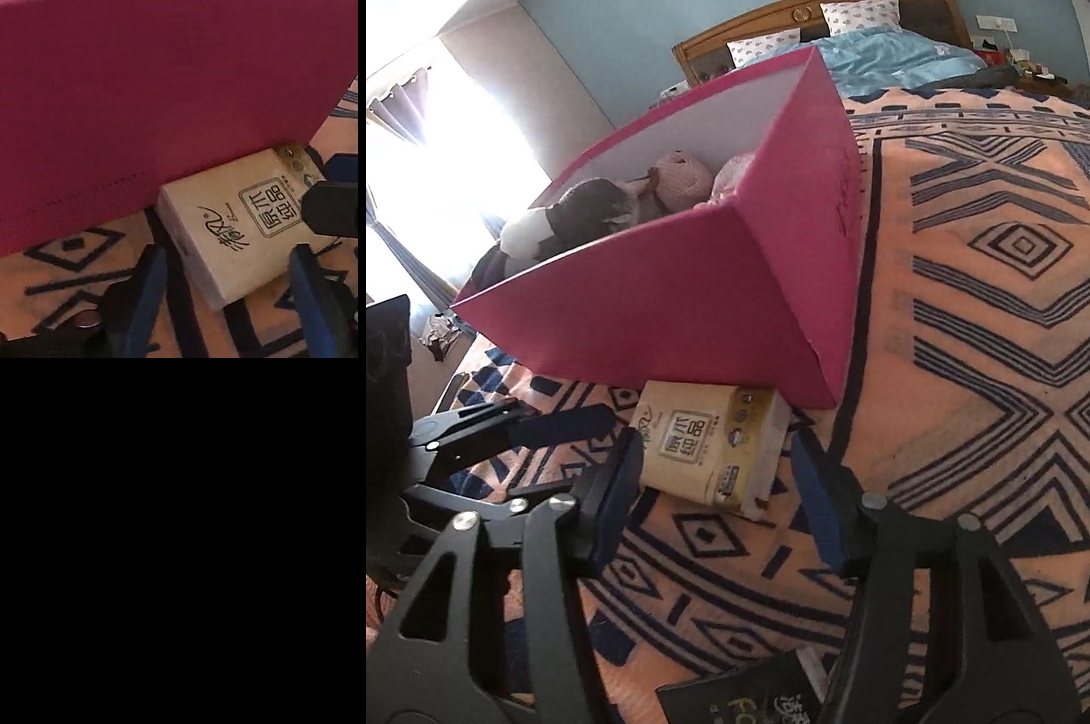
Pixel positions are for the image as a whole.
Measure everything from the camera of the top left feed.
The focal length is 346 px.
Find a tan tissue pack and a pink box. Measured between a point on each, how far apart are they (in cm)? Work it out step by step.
Tan tissue pack: at (245, 219), depth ≈ 13.1 cm
Pink box: at (49, 107), depth ≈ 7.4 cm
Difference across the image ≈ 6.0 cm
Depth difference = 13.1 - 7.4 = 5.7 cm
Distance = √(difference across the image² + depth difference²) = √(6.0² + 5.7²) = 8.3 cm
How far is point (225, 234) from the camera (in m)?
0.125
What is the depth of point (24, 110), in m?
0.070
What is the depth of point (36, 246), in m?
0.122
